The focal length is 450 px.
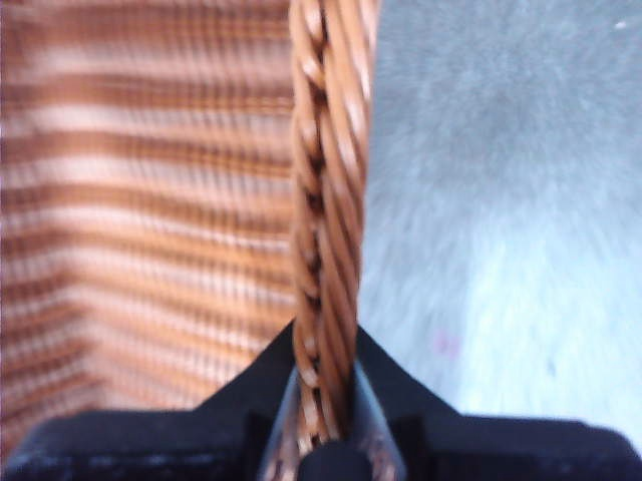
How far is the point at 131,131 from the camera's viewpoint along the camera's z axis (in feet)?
0.585

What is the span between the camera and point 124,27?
0.540ft

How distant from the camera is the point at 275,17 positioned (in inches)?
5.70

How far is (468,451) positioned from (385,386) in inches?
1.43

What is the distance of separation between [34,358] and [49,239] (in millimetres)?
54

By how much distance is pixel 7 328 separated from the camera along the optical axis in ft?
0.640

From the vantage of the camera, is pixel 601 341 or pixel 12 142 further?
pixel 12 142

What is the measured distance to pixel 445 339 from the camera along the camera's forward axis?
0.177m

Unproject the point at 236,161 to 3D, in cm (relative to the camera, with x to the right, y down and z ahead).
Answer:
(-3.4, -2.8, 16.6)

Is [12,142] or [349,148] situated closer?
[349,148]

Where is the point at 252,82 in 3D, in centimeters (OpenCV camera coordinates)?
(-2.6, -5.4, 15.6)

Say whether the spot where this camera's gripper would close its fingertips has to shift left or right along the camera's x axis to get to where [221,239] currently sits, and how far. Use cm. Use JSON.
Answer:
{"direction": "left", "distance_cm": 4.2}

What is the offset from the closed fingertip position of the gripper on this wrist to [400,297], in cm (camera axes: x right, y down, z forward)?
(2.8, -0.3, 4.4)

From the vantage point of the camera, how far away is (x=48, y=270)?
20.5 cm

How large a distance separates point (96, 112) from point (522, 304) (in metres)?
0.179

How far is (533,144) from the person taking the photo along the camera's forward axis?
14.4 centimetres

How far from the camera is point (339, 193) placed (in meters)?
0.089

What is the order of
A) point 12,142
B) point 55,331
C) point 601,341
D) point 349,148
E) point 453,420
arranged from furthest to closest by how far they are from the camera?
1. point 55,331
2. point 12,142
3. point 601,341
4. point 349,148
5. point 453,420

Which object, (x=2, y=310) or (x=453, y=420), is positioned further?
(x=2, y=310)

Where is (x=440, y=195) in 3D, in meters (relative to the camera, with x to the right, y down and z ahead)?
(0.039, -0.015, 0.159)

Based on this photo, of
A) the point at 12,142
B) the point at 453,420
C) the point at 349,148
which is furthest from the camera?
the point at 12,142

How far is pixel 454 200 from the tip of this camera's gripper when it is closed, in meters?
0.064

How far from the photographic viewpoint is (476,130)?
14.7 centimetres

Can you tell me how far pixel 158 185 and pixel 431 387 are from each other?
0.452ft

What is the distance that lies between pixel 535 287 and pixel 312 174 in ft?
0.344

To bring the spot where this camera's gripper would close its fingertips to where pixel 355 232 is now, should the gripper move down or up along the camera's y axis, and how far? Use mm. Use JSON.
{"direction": "up", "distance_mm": 27}
